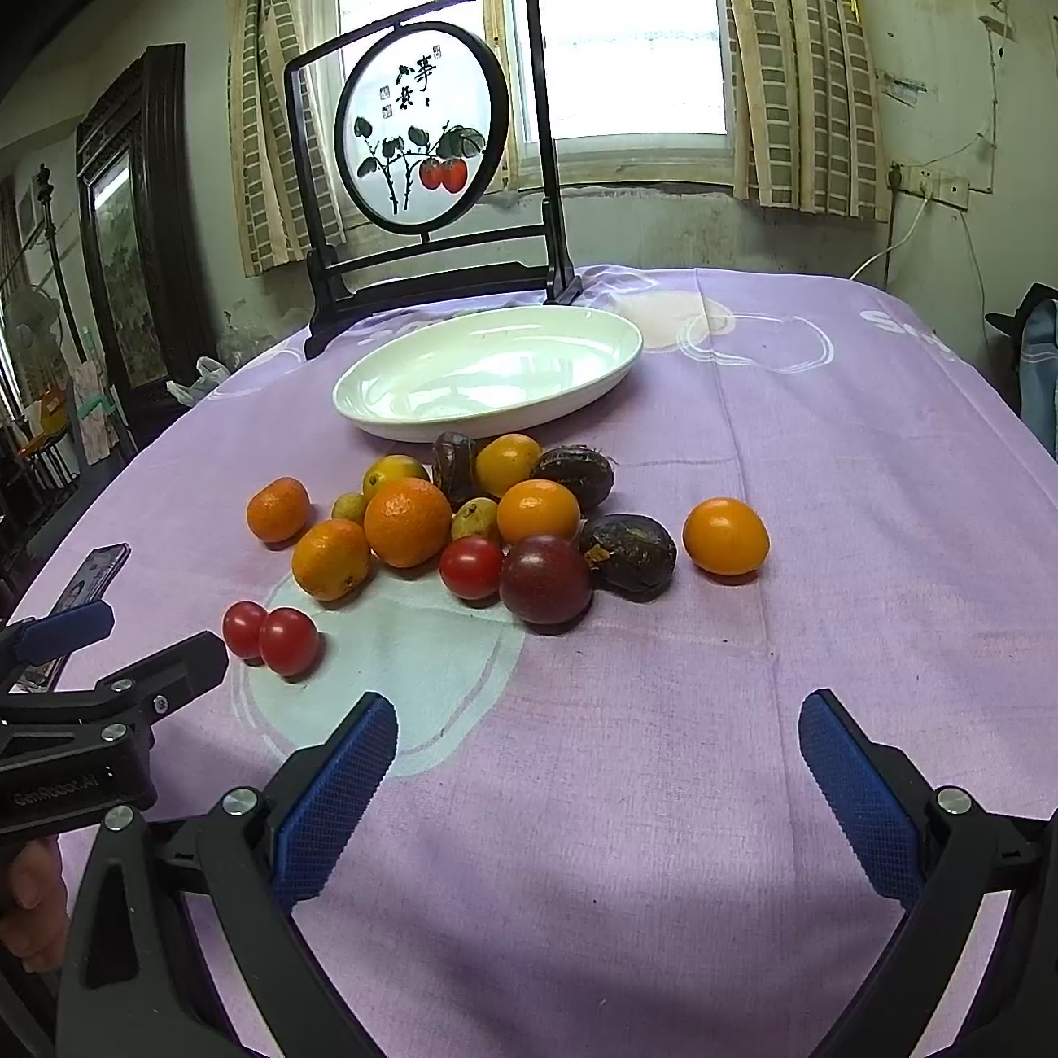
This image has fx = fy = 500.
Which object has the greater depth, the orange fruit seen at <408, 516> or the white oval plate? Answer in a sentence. The white oval plate is further away.
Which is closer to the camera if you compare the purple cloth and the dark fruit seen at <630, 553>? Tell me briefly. The purple cloth, I think.
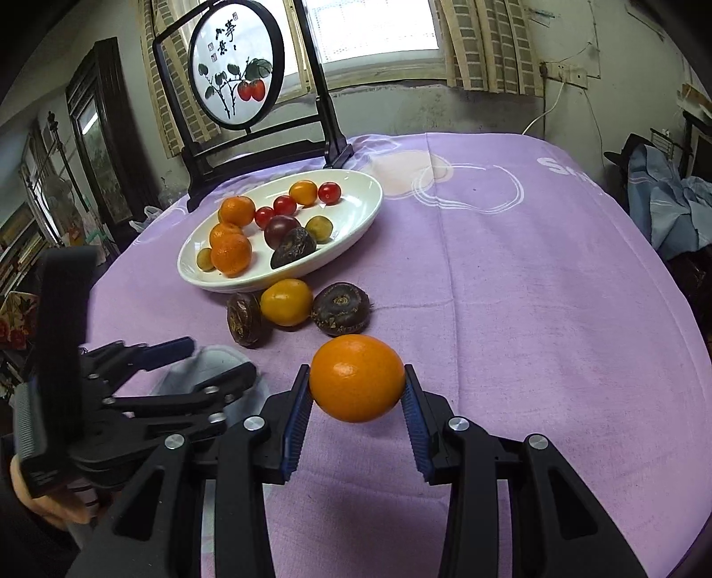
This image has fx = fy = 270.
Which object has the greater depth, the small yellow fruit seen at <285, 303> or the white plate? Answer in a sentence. The white plate is further away.
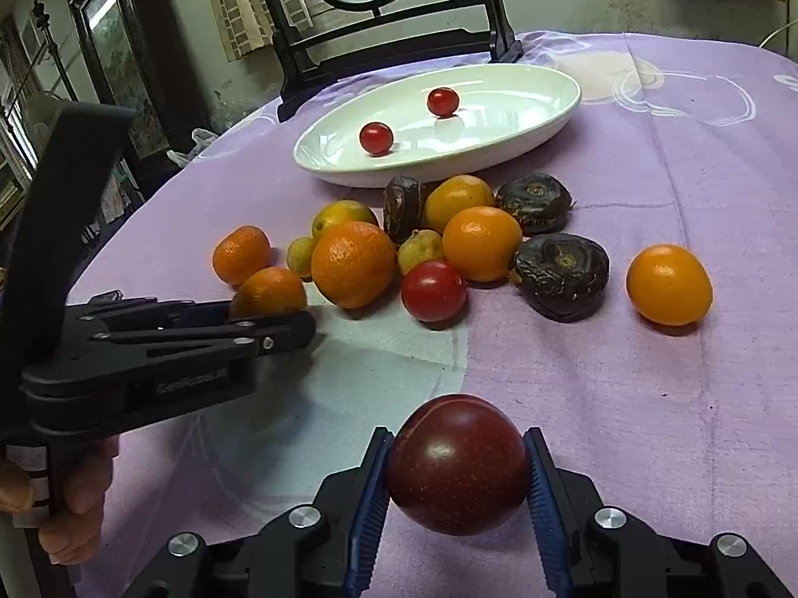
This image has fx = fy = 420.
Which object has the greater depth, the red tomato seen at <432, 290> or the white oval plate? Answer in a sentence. The white oval plate is further away.
